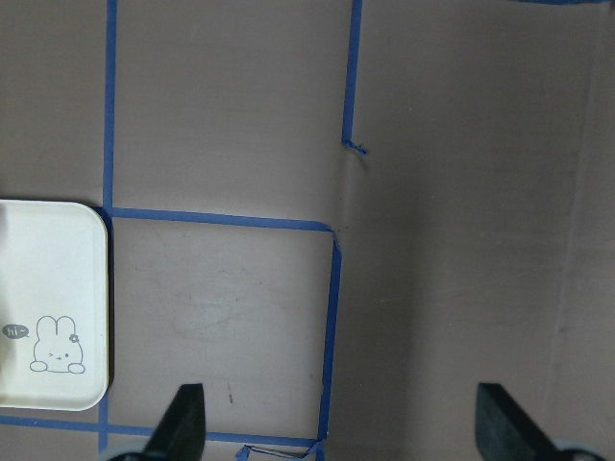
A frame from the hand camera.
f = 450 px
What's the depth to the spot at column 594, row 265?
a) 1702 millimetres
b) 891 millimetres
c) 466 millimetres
c
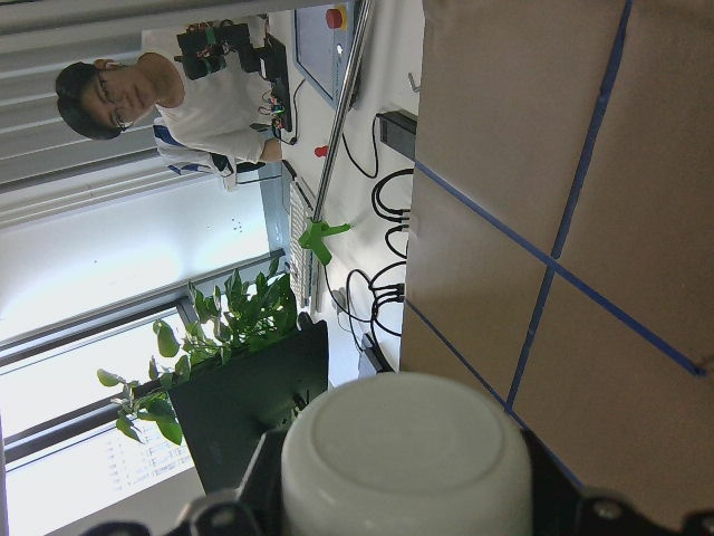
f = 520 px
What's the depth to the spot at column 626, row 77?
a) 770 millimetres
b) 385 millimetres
b
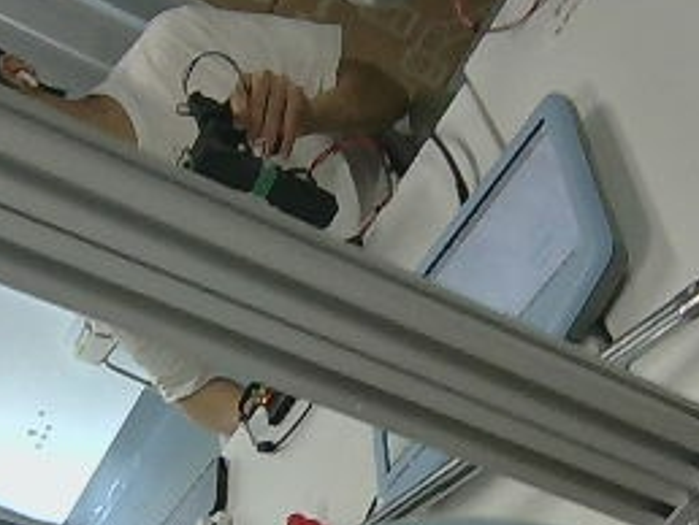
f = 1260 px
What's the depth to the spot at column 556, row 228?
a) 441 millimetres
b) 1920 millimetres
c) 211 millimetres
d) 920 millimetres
d
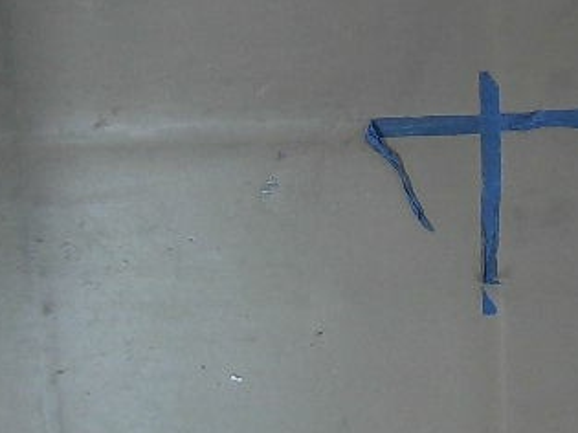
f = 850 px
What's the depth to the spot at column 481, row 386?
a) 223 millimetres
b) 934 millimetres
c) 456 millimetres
c
